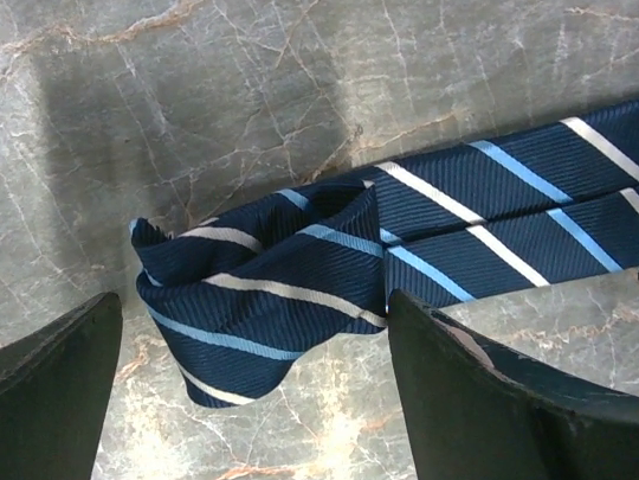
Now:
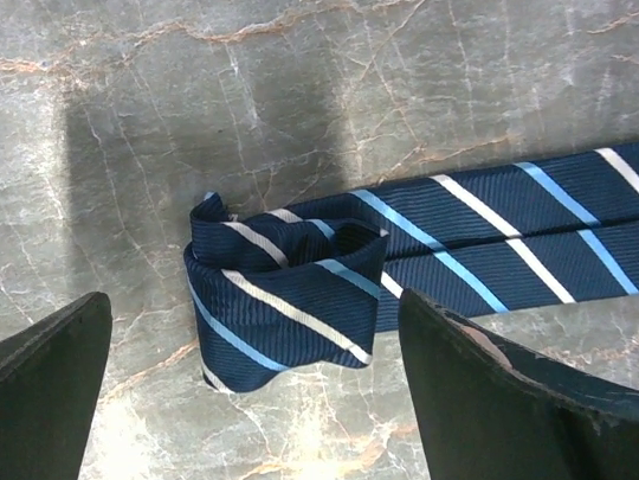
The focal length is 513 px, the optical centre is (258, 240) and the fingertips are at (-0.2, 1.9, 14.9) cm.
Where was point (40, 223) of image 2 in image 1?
out of view
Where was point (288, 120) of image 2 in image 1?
[200, 121]
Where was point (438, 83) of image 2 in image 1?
[366, 62]
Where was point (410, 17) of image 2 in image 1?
out of view
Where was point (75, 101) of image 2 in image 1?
out of view
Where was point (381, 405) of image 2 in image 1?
[347, 403]
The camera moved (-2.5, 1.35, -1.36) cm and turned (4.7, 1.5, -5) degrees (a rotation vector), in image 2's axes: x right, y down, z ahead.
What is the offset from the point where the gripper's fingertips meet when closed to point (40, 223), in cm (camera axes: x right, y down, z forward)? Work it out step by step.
Same point in image 1: out of view, so can't triangulate
Estimated depth: about 15.2 cm
Right of the camera = (x - centre x) * depth / focal length = (40 - 258) * 15.2 / 513 = -6.5 cm
Down from the camera = (y - centre y) * depth / focal length = (223 - 240) * 15.2 / 513 = -0.5 cm
From the fingertips = (right, down, depth) - fingertips = (-6.5, -0.5, 15.2) - (-0.2, 1.9, 14.9) = (-6.3, -2.4, 0.3) cm
Between the fingers? no
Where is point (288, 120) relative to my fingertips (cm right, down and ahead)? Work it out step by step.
Same point in image 1: (200, 121)
Lens distortion: small
Corrected for the turn = (200, 121) rotated by (-4.7, -1.5, 5) degrees = (196, 159)
Shift in x = 196 - 288 = -92 px
Pixels from centre = 196 - 258 = -62 px
Depth = (focal length * move right - pixels from centre * move ahead) / shift = (513 * (-2.5) - (-62) * (-1.36)) / (-92) = (-1282.5 - 84.32) / (-92) = -1366.82 / (-92) = 14.9 cm
Right of the camera = (x - centre x) * depth / focal length = (288 - 258) * 14.9 / 513 = 0.9 cm
Down from the camera = (y - centre y) * depth / focal length = (120 - 240) * 14.9 / 513 = -3.5 cm
From the fingertips = (right, down, depth) - fingertips = (0.9, -3.5, 14.9) - (-0.2, 1.9, 14.9) = (1.1, -5.4, 0.0) cm
Between the fingers? no
